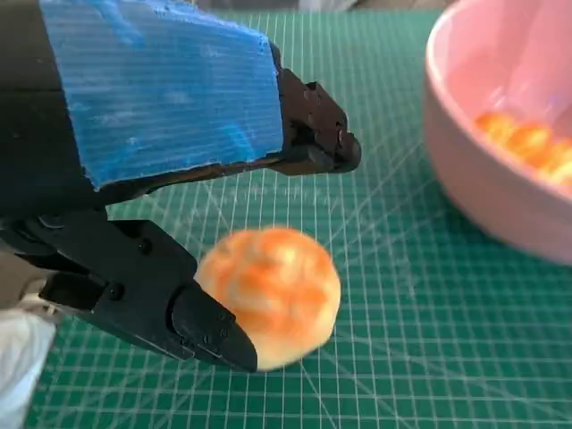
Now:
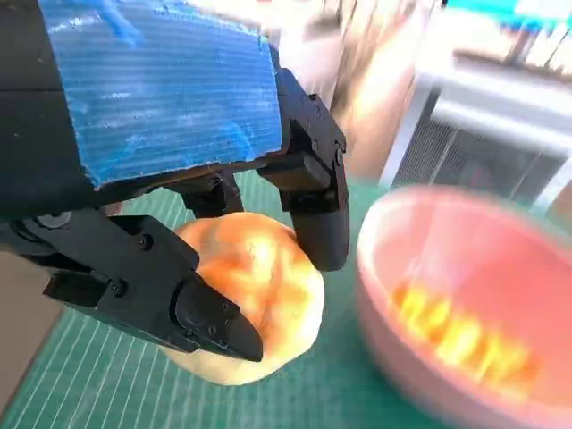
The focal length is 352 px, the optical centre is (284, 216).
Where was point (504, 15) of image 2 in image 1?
out of view
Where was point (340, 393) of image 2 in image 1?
[410, 239]
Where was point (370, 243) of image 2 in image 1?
[442, 53]
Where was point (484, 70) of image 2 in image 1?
out of view
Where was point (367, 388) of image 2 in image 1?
[442, 232]
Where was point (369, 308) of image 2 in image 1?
[444, 129]
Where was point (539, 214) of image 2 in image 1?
out of view
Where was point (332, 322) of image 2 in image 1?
[396, 167]
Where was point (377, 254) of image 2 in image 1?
[452, 74]
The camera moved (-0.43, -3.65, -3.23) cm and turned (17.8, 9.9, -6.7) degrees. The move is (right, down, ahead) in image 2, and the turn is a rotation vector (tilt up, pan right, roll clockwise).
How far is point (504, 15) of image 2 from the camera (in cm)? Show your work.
In image 1: out of view, so can't triangulate
Estimated depth ≈ 95.4 cm
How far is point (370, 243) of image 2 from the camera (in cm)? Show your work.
In image 1: (442, 53)
Lens distortion: small
With the camera's turn undone = (442, 53) rotated by (-17.8, -9.9, 6.7) degrees = (374, 191)
Parallax in y = 191 - 243 = -52 px
Pixels from centre = 191 - 216 = -25 px
Depth = (focal length * move down - pixels from centre * move ahead) / parallax = (352 * (-3.65) - (-25) * (-3.23)) / (-52) = (-1284.8 - 80.75) / (-52) = -1365.55 / (-52) = 26.3 cm
